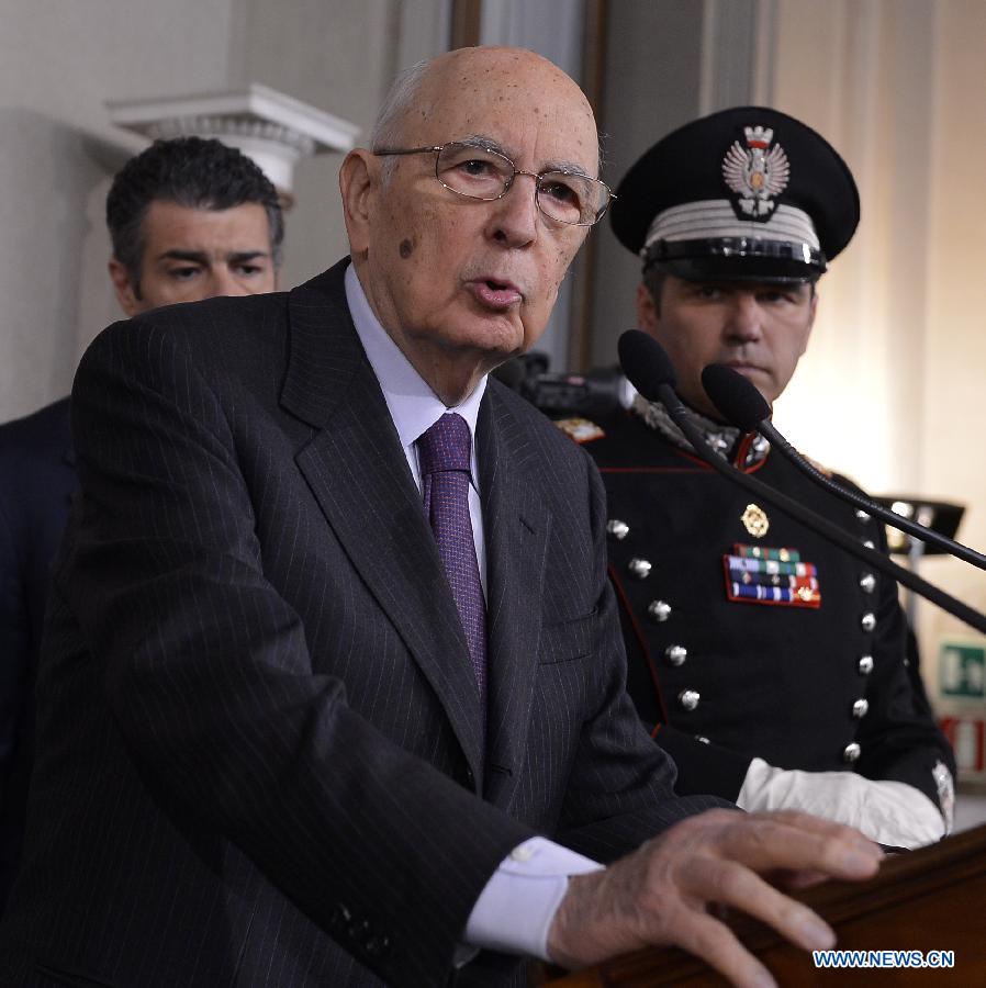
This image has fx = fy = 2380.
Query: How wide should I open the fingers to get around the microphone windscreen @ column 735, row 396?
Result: about 0.03 m
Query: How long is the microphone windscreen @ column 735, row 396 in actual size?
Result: about 0.06 m
